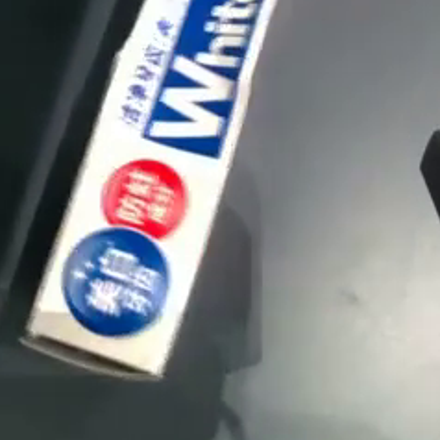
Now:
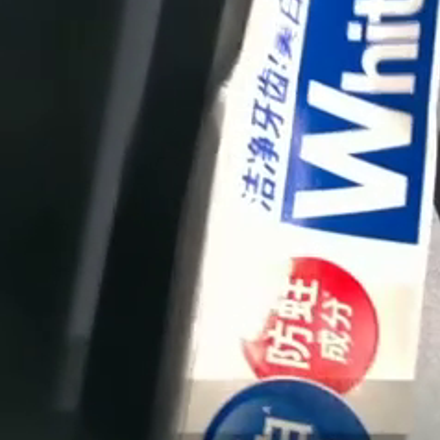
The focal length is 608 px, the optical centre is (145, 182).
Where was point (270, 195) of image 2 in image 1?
[137, 119]
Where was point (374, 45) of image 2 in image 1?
[220, 36]
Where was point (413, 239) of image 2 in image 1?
[217, 156]
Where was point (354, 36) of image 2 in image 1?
[209, 29]
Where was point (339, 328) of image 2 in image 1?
[162, 203]
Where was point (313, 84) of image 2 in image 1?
[179, 57]
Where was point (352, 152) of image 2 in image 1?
[193, 101]
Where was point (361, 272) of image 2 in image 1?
[183, 172]
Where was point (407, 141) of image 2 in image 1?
[227, 97]
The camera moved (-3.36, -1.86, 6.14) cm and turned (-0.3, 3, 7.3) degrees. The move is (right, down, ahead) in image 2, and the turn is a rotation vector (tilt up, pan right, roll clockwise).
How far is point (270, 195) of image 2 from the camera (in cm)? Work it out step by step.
Same point in image 1: (137, 119)
Lens distortion: small
With the camera's turn undone = (137, 119) rotated by (0.3, -3, -7.3) degrees = (97, 119)
Disparity in x = 97 - 270 = -173 px
Pixels from centre = 97 - 145 = -48 px
Depth = (focal length * move right - pixels from centre * move ahead) / disparity = (608 * (-3.36) - (-48) * 6.14) / (-173) = (-2042.88 - (-294.72)) / (-173) = -1748.16 / (-173) = 10.1 cm
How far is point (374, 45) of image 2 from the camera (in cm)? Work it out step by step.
Same point in image 1: (220, 36)
Lens distortion: small
With the camera's turn undone = (220, 36) rotated by (0.3, -3, -7.3) degrees = (169, 27)
Disparity in x = 169 - 374 = -205 px
Pixels from centre = 169 - 145 = 24 px
Depth = (focal length * move right - pixels from centre * move ahead) / disparity = (608 * (-3.36) - 24 * 6.14) / (-205) = (-2042.88 - 147.36) / (-205) = -2190.24 / (-205) = 10.7 cm
